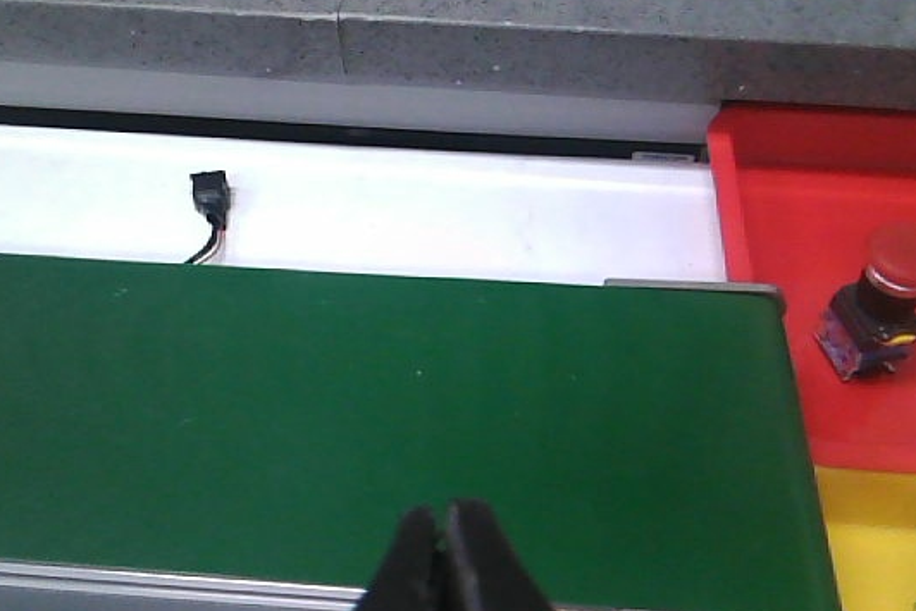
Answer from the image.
- Taking the point where the gripper's fingers meet when closed as the origin, give the x, y, z location of the red button in mm along the camera axes, x right, y down, z forward.
= [204, -69, 258]
